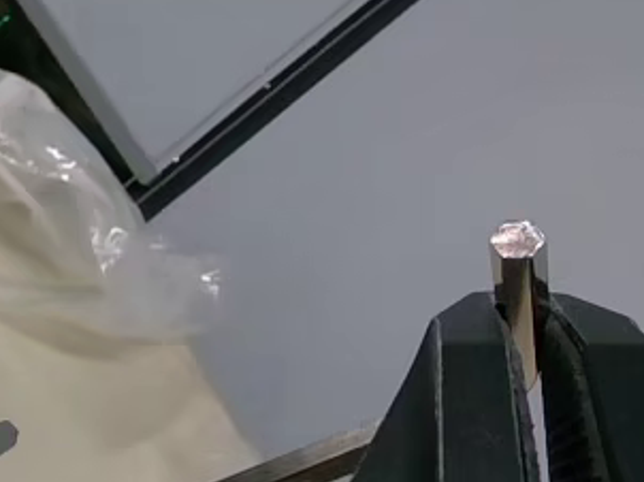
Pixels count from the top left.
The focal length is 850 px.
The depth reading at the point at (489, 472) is 6.4 cm.
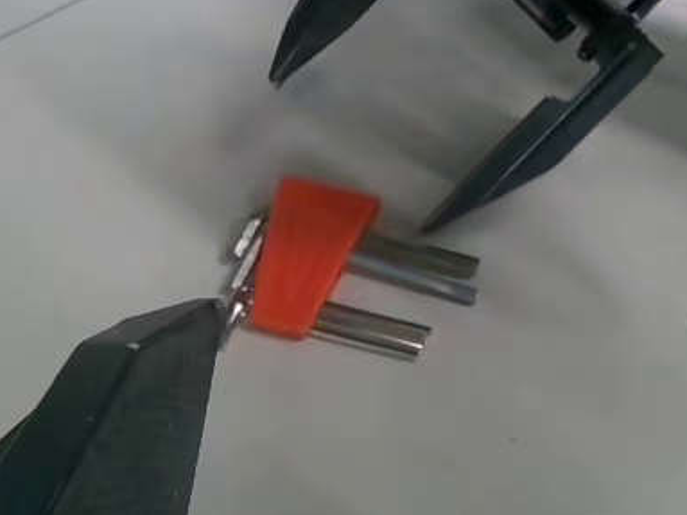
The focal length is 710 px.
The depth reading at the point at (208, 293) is 18.6 cm.
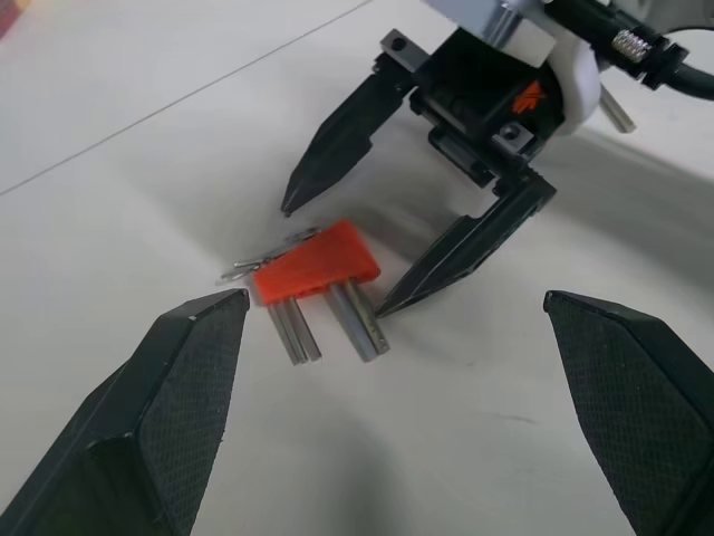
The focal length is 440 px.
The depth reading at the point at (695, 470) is 5.9 cm.
